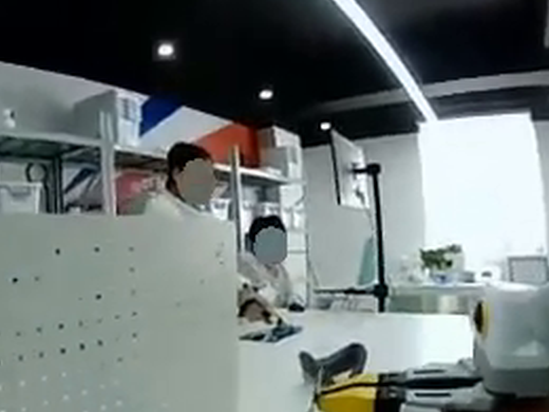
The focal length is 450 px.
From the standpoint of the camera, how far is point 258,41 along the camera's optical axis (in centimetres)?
398.4

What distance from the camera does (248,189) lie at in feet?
16.130

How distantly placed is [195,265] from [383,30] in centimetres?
316.6

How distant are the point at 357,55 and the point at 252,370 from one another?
13.488 ft

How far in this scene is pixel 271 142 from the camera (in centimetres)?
534.4

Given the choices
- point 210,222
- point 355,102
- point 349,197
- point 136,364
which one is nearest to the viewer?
point 136,364

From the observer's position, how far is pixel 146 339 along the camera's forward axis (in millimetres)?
509

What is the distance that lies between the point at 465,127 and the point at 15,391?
239.34 inches

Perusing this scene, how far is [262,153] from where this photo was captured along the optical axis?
17.615 feet

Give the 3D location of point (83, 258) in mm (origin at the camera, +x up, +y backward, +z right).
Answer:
(-54, -437, -200)

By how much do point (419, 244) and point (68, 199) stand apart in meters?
4.246

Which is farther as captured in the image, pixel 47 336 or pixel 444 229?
pixel 444 229

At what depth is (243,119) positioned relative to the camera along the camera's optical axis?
5.381 metres

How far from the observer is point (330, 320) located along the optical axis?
6.337 ft

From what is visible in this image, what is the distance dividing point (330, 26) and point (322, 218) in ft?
8.709

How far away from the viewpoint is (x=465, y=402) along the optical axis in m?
0.255

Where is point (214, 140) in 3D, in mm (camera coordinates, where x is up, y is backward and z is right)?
(719, -4870, -638)

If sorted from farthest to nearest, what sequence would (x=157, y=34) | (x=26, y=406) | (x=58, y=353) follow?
(x=157, y=34) → (x=58, y=353) → (x=26, y=406)

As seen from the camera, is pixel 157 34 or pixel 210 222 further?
pixel 157 34

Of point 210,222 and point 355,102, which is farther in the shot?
point 355,102

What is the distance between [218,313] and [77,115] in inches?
115.01

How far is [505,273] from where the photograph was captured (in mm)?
3802

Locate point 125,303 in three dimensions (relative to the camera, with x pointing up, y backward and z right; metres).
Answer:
(-0.111, -0.483, -0.169)
